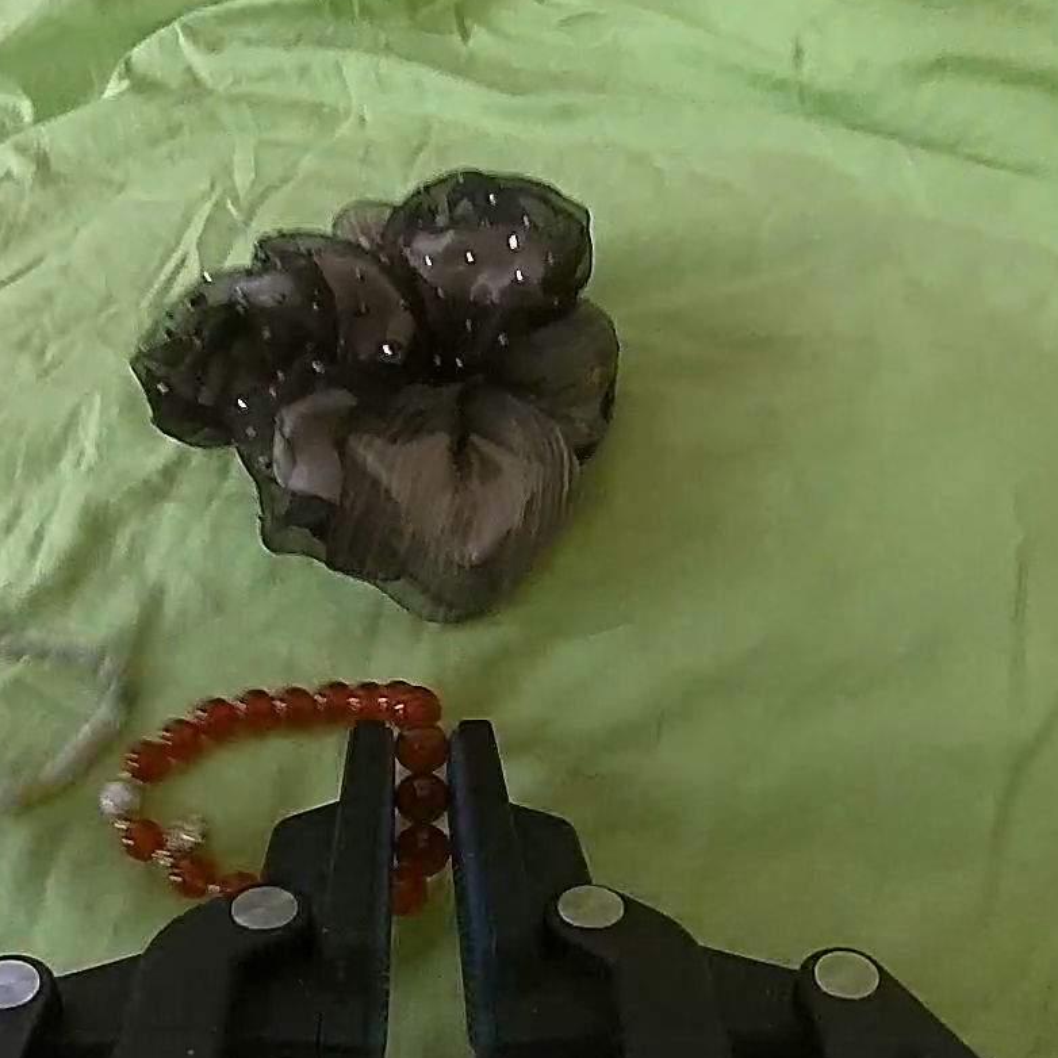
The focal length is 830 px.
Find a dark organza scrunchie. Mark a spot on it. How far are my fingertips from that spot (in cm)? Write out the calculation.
Where the fingertips would meet: at (415, 757), depth ≈ 12.9 cm
Dark organza scrunchie: at (410, 379), depth ≈ 14.9 cm
Forward = object depth - fingertip depth = 14.9 - 12.9 = 2.0 cm
Right of the fingertips ≈ -0.1 cm
Down from the fingertips ≈ -6.3 cm
Straight-line distance = sqrt(forward^2 + right^2 + down^2) = sqrt(2.0^2 + (-0.1)^2 + (-6.3)^2) = 6.6 cm
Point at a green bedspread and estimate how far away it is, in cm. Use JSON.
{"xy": [1012, 605], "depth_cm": 12.0}
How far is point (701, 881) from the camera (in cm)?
11.1
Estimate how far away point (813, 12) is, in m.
0.231
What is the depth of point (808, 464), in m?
0.153
